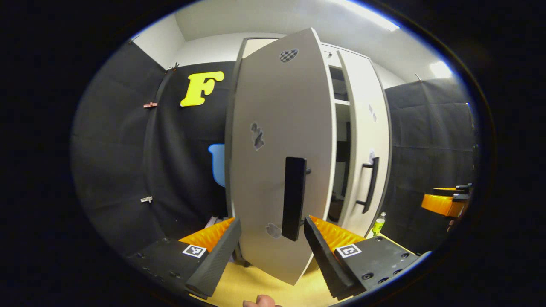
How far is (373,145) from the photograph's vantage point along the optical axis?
21.2 centimetres

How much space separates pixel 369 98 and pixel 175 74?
127.2 cm

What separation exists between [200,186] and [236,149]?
2.147 ft

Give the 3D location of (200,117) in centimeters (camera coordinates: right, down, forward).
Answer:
(-48.5, -28.6, 79.3)

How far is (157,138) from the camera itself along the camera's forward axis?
2.198 feet

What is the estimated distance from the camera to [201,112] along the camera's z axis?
2.604ft

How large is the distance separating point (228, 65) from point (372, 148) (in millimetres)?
1136

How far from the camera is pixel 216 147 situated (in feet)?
2.725

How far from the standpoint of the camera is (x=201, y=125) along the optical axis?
31.37 inches

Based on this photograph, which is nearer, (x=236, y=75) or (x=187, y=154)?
(x=236, y=75)

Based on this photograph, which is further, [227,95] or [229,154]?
[227,95]

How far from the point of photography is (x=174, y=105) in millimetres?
719

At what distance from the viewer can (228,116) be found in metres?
0.353

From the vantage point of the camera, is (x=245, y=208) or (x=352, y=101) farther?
(x=245, y=208)

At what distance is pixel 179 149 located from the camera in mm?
748

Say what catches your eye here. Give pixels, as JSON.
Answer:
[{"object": "shoe cabinet", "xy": [298, 128]}]

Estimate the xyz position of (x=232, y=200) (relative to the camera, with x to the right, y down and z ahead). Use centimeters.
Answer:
(-11.7, 14.9, 36.1)

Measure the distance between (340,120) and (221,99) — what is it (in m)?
0.767
